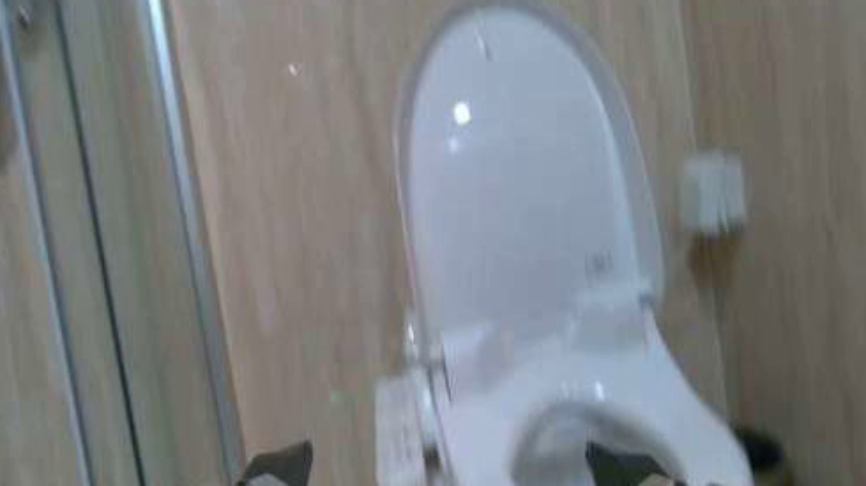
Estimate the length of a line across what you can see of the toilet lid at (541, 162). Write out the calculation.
Actual span ≈ 38.4 cm
Edge pixels: (400, 184), (638, 147)
Span in pixels = sqrt((638 - 400)^2 + (184 - 147)^2) = 241 px
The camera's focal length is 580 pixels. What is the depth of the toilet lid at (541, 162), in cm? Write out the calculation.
Distance from the camera = focal length * actual span / span in pixels = 580 * 38.4 / 241 = 92.4 cm
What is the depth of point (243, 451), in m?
1.184
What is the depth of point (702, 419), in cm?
73.8
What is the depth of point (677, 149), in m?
1.252
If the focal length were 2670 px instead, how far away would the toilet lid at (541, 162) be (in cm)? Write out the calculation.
Distance from the camera = focal length * actual span / span in pixels = 2670 * 38.4 / 241 = 425.4 cm
